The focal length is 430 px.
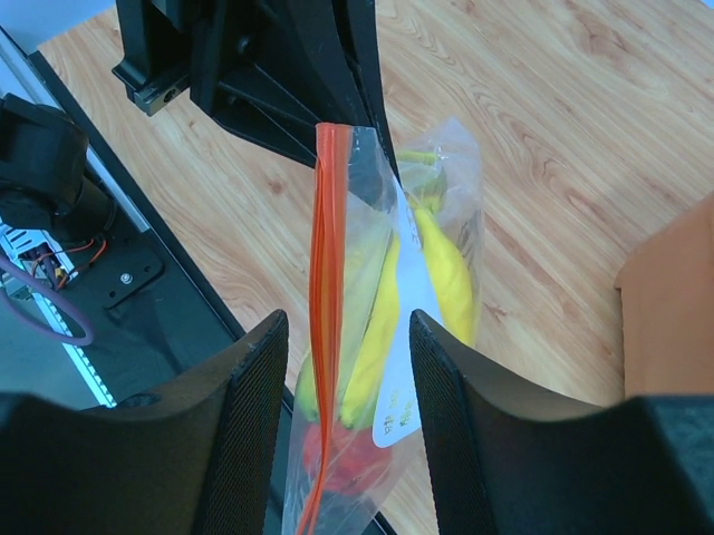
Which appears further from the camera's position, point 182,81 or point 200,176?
point 200,176

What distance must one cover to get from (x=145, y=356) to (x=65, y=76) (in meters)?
0.363

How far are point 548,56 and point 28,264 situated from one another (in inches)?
24.82

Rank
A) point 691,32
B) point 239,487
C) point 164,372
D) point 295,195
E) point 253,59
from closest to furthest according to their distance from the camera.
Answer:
1. point 239,487
2. point 253,59
3. point 164,372
4. point 295,195
5. point 691,32

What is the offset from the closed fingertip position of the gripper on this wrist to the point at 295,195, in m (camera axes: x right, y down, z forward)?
(-0.060, -0.095, 0.315)

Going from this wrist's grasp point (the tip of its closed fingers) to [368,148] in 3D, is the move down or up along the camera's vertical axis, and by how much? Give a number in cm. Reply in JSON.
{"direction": "up", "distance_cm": 6.1}

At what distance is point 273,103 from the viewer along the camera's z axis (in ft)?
0.498

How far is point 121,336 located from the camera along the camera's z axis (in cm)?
41.1

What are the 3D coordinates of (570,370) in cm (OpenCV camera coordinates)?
(20.7, 10.0, 40.7)

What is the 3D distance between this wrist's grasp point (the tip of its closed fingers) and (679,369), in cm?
28.7

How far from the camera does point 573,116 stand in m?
0.498

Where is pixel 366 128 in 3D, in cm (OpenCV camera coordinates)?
(0.5, -4.7, 14.8)

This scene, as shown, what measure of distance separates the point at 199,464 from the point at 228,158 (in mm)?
454

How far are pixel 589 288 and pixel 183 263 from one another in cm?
41.2

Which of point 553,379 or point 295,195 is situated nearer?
point 553,379

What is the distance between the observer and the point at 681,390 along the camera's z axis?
0.988 feet

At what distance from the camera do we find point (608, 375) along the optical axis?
40.6cm

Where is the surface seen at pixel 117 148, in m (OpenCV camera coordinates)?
(-0.264, -0.132, 0.482)

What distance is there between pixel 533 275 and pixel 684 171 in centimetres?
22.2

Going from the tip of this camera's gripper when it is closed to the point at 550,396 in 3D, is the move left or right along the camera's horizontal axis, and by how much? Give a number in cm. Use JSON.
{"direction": "right", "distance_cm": 3.8}

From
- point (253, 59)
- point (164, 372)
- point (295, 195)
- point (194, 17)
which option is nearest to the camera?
point (194, 17)

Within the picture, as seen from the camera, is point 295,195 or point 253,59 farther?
point 295,195

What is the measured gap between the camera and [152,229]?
1.489 feet

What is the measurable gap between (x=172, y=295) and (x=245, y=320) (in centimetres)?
7.8

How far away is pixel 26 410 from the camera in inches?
1.38

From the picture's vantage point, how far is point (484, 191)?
18.37 inches

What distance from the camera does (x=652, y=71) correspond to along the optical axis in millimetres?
518
